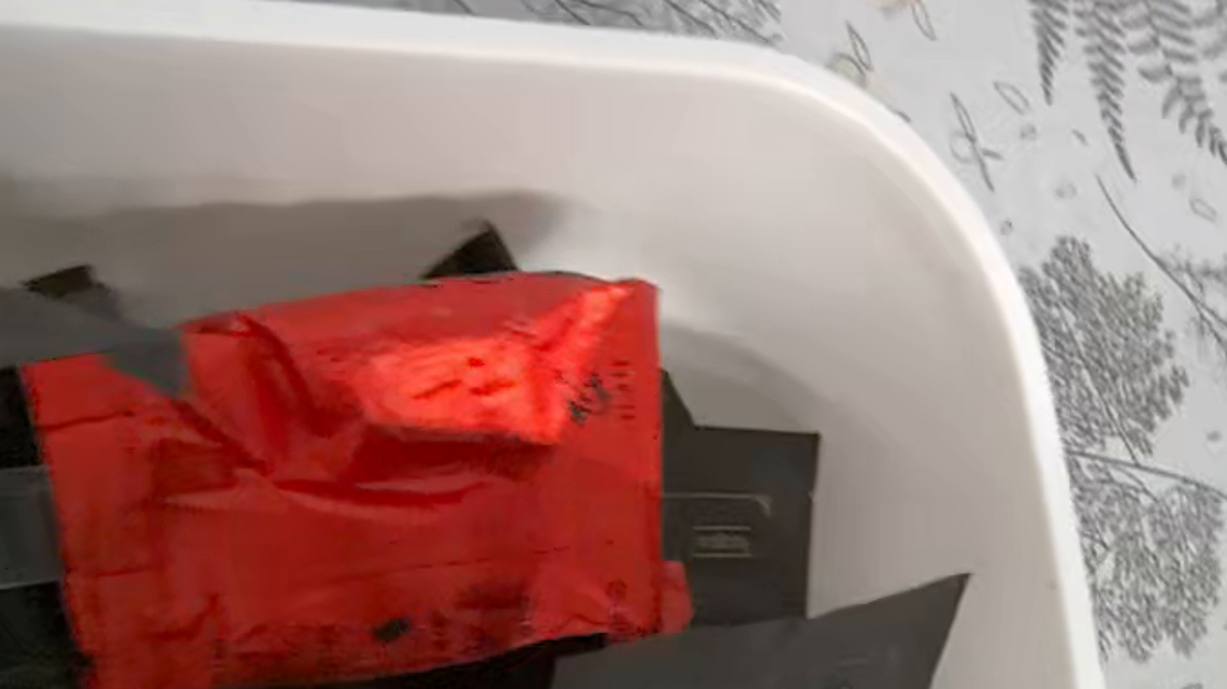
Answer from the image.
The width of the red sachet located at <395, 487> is 46mm.
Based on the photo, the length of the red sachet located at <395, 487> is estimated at 80mm.
